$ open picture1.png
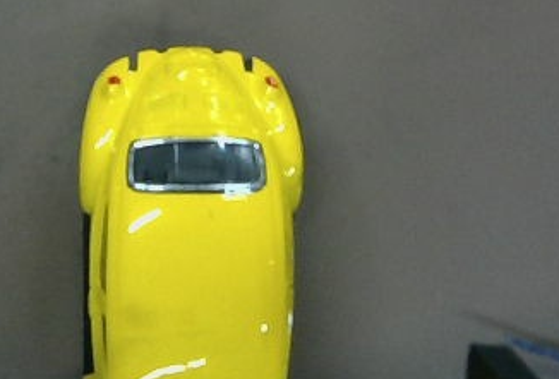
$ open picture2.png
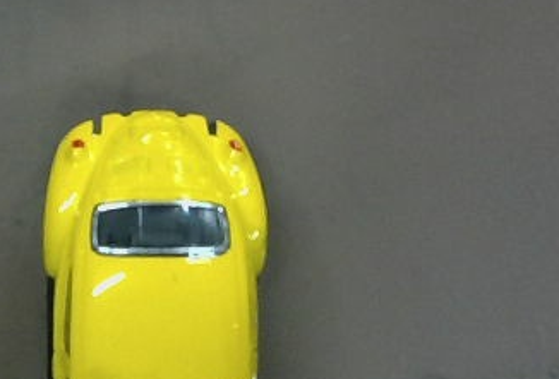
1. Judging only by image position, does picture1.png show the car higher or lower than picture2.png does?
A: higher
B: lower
A
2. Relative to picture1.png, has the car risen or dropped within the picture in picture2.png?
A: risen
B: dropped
B
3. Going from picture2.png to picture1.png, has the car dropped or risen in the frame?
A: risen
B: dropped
A
